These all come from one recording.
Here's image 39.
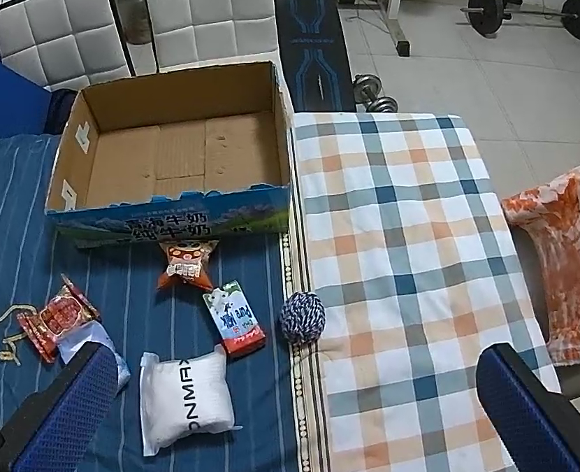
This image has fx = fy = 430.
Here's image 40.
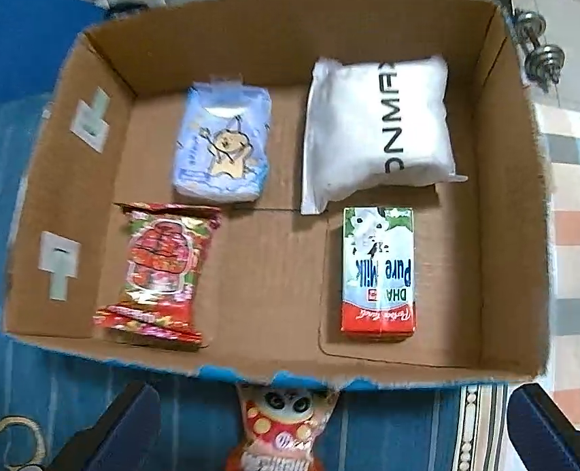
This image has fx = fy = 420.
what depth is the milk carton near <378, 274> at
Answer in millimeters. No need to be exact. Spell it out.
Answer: Two hundred sixty-eight millimetres
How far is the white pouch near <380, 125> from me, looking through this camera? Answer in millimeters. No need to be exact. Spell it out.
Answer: Two hundred sixty-nine millimetres
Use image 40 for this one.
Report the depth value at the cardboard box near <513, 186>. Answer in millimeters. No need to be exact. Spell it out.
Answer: Two hundred thirty-five millimetres
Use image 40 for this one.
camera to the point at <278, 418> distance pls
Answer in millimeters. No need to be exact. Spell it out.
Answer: Two hundred fifty-four millimetres
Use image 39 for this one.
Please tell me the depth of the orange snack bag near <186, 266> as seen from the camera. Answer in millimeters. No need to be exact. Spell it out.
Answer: Five hundred forty millimetres
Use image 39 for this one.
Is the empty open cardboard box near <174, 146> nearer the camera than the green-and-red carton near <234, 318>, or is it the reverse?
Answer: The green-and-red carton
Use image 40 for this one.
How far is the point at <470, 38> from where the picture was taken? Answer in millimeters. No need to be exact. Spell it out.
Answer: Two hundred seventy-two millimetres
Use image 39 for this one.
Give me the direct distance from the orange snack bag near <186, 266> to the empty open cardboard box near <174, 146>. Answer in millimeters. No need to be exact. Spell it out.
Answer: Two hundred forty-five millimetres
